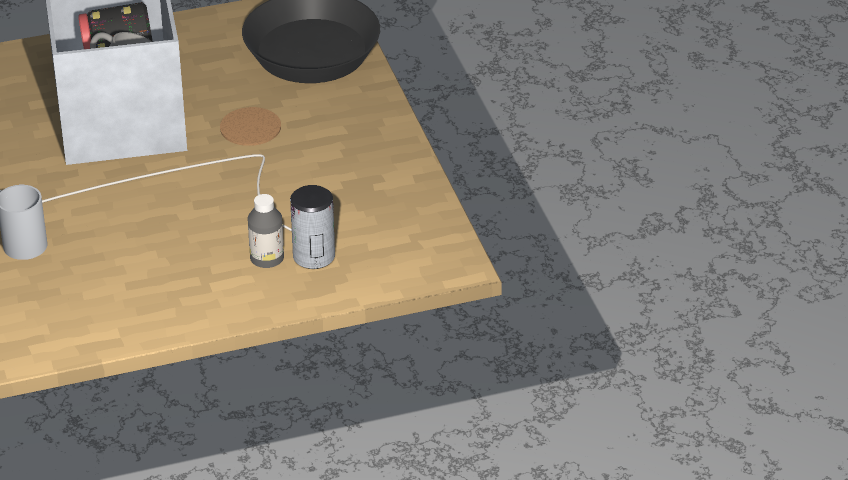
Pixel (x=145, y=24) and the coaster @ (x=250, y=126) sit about 24 cm from each other.
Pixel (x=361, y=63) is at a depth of 428 cm.
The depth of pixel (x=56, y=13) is 424 cm.
